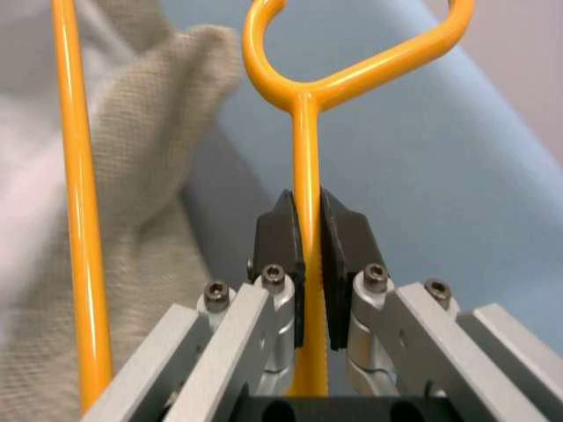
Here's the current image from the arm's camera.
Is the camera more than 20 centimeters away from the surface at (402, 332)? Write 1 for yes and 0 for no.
0
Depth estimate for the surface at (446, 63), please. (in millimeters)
427 millimeters
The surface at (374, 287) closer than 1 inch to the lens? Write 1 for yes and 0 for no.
0
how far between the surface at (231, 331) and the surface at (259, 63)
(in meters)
0.107 meters
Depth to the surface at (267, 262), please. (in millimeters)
94 millimeters
